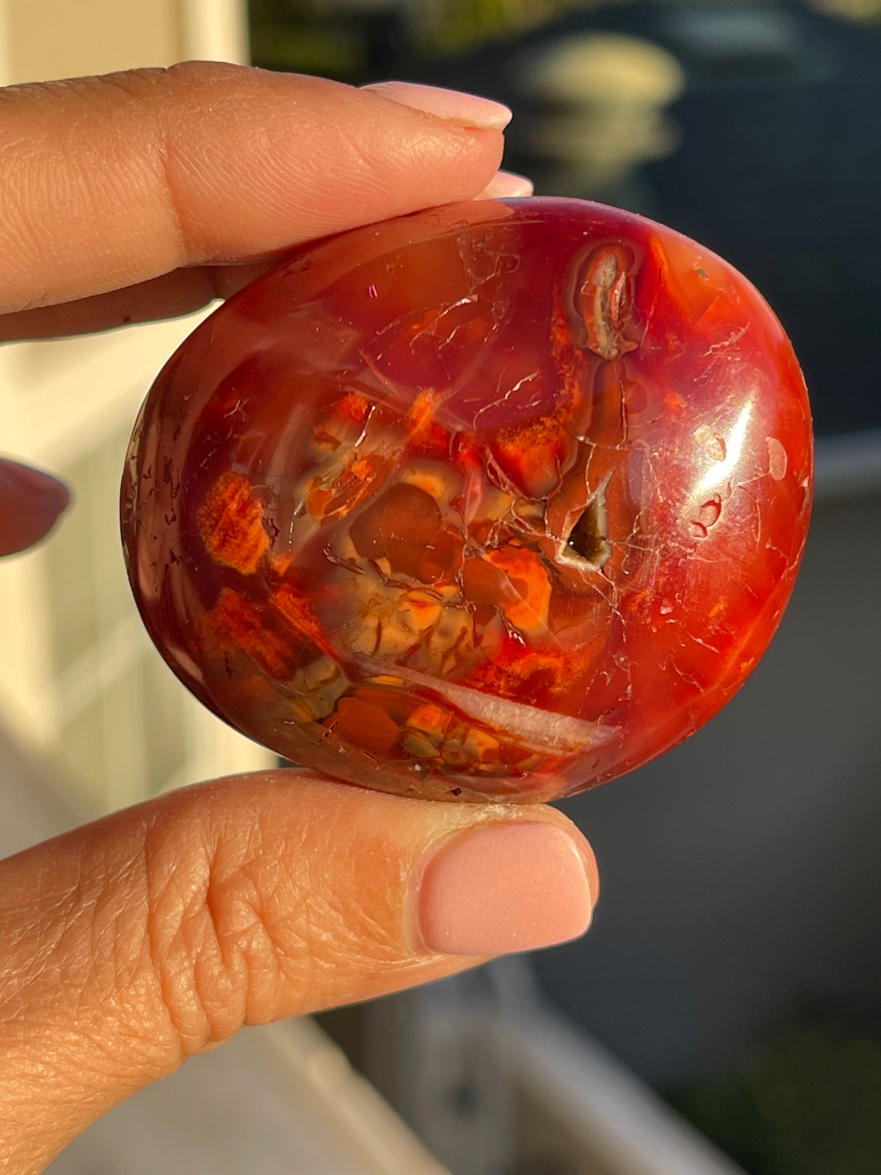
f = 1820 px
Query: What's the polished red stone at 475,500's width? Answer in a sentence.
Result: My estimate is 2.3 in.
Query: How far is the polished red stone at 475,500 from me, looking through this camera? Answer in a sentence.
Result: The camera is 5.9 in from the polished red stone at 475,500.
